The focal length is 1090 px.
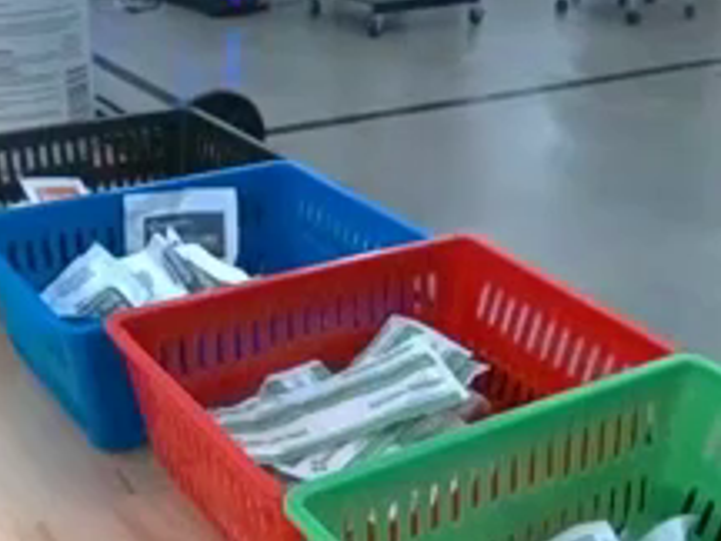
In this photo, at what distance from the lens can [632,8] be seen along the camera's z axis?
207.41 inches

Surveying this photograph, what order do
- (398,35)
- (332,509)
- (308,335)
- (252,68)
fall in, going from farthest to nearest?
(398,35) > (252,68) > (308,335) > (332,509)

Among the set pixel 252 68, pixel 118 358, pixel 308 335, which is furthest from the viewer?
pixel 252 68

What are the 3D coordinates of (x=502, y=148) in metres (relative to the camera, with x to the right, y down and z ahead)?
(0.447, -0.378, 3.530)

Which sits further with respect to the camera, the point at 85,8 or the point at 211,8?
the point at 211,8

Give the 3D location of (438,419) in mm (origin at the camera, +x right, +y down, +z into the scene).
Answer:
(26, 51, 367)

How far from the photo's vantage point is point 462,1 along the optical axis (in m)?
5.146

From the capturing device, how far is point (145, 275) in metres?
0.430

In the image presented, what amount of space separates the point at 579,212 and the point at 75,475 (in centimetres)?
279.4

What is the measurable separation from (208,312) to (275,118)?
11.233ft

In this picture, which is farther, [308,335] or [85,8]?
[85,8]

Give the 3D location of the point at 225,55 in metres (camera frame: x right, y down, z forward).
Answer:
(-0.547, -0.852, 4.466)

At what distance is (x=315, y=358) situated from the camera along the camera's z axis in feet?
1.287

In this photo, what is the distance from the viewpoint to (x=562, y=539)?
0.296m

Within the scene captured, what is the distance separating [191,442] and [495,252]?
0.144 metres

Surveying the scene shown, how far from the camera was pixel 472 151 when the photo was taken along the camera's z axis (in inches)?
137.31

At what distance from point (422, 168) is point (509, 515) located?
10.046 feet

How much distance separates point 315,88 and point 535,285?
376.8 cm

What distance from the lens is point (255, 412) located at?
36.0 centimetres

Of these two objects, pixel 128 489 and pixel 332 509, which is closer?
pixel 332 509

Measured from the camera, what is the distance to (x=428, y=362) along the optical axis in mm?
380

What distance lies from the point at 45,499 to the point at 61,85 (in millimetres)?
348

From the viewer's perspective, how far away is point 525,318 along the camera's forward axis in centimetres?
39.4
